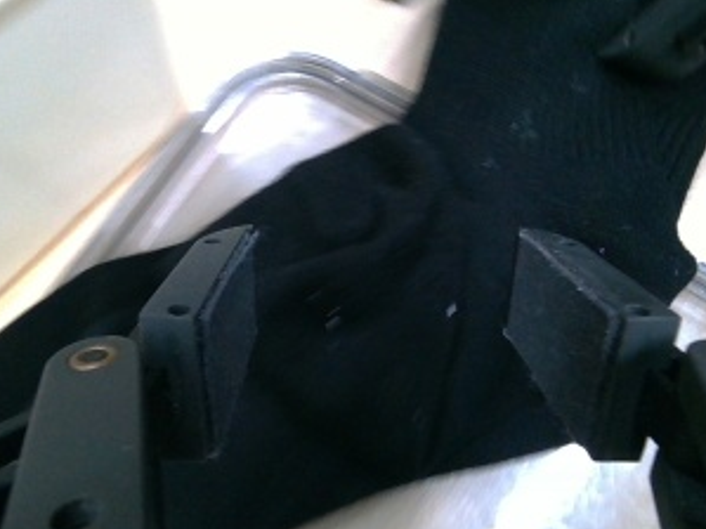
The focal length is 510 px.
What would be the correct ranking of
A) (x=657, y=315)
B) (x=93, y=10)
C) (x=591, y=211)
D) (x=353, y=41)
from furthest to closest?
(x=353, y=41) > (x=591, y=211) > (x=93, y=10) > (x=657, y=315)

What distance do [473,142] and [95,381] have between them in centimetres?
12.4

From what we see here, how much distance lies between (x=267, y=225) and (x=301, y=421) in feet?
0.177

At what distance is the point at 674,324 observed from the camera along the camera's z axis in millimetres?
70

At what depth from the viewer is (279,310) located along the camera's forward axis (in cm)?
12.9

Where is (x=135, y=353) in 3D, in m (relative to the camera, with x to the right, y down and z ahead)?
(-0.029, 0.012, 0.068)

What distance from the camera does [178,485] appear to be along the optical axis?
0.115 meters

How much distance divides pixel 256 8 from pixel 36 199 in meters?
0.098

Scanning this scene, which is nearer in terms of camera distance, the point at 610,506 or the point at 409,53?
the point at 610,506

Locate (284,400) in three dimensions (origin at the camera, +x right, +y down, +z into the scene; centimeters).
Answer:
(-1.6, 3.3, 12.3)

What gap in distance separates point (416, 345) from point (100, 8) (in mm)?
100

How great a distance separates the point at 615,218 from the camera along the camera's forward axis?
0.495 feet

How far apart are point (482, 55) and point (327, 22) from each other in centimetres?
5.5

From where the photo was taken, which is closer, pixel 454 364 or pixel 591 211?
pixel 454 364

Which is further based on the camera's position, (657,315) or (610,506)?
(610,506)

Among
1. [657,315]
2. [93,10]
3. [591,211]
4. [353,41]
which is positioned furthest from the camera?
[353,41]

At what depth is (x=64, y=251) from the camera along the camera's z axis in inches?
5.85

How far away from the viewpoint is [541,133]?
6.03 inches

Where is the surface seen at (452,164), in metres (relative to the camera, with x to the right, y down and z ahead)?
(0.029, -0.029, 0.151)

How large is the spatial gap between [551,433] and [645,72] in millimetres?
109

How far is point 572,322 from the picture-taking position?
8.0 centimetres

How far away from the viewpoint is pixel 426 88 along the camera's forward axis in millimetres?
162

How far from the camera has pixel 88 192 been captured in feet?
0.473
